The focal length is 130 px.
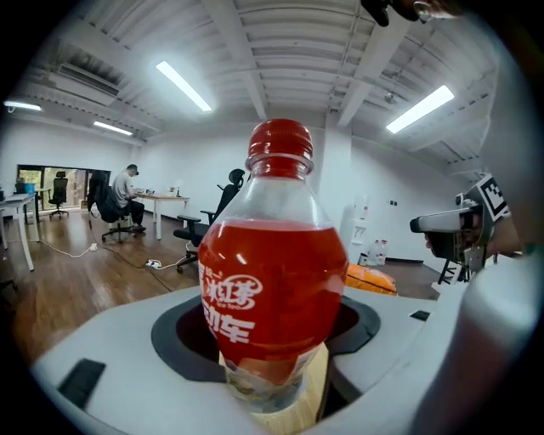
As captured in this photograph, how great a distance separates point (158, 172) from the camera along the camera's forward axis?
291.9cm

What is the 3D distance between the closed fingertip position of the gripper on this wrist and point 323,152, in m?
2.749

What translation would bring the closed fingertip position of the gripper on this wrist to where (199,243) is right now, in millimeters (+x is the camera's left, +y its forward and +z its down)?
(707, 1045, 215)

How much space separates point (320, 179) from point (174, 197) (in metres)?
2.726

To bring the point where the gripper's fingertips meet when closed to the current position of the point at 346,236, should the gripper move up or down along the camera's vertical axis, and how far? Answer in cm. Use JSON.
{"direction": "down", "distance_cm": 34.8}

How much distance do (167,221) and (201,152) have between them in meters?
1.976

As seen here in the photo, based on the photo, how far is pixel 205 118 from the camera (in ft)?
8.156

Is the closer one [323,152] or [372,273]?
[372,273]

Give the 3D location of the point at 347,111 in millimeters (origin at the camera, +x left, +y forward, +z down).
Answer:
(-1281, 1609, -1752)

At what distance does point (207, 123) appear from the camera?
249.5 cm

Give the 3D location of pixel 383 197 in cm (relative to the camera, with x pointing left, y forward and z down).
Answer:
(-240.3, 220.3, -39.7)

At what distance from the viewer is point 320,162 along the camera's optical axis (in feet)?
7.664

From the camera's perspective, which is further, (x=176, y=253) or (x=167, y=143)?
(x=167, y=143)

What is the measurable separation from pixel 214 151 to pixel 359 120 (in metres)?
3.236

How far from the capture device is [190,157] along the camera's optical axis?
8.951 feet

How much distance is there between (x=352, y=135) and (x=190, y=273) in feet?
11.714

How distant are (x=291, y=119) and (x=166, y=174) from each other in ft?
11.382

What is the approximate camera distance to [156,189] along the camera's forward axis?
2969 millimetres

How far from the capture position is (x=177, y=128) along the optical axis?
2.690 metres

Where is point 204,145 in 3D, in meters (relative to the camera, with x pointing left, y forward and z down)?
(1.574, 2.644, -1.682)

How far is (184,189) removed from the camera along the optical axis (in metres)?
2.835

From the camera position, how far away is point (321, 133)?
2.238 m

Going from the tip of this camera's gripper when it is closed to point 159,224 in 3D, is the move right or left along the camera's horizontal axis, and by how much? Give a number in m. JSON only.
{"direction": "left", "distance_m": 1.891}

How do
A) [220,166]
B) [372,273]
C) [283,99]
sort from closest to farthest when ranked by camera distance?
[372,273] → [283,99] → [220,166]

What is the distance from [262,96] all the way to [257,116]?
578 mm

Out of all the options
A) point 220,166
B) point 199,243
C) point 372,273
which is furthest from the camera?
point 220,166

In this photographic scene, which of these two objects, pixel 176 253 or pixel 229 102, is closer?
pixel 176 253
